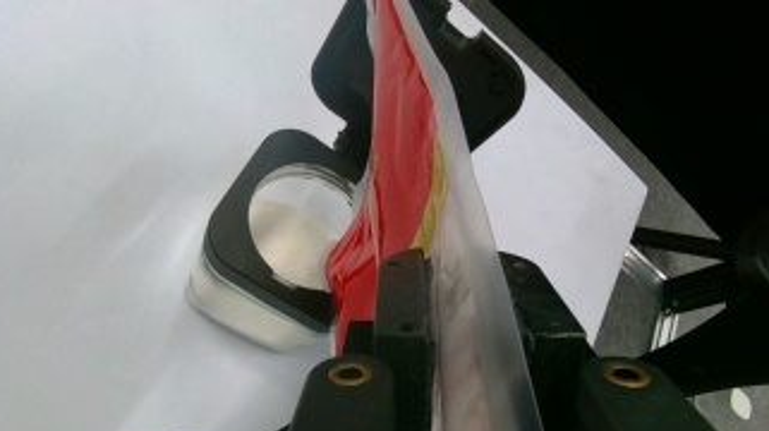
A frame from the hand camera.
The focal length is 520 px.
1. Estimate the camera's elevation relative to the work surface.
27.8 centimeters.
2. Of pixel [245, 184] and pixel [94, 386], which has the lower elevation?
Pixel [94, 386].
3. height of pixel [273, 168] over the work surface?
8.1 centimeters.
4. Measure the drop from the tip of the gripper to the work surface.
18.7 centimeters.
